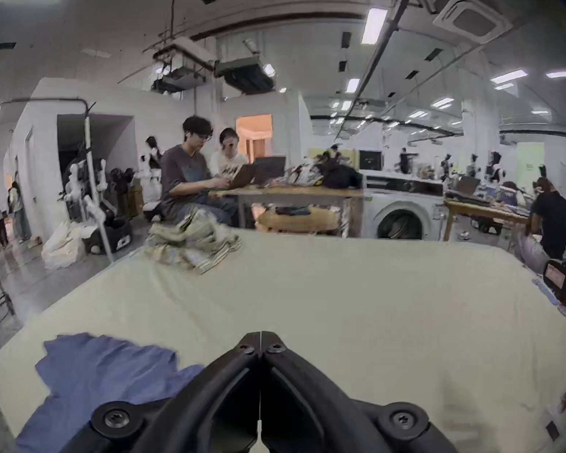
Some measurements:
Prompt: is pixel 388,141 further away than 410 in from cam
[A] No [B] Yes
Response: [A]

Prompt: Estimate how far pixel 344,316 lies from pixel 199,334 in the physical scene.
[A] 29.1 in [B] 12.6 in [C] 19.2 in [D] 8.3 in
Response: [B]

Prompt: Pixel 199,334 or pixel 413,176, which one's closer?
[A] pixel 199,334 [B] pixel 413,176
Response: [A]

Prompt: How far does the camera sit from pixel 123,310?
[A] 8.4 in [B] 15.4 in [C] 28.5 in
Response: [B]

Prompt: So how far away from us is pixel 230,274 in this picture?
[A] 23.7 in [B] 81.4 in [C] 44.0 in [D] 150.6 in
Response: [A]

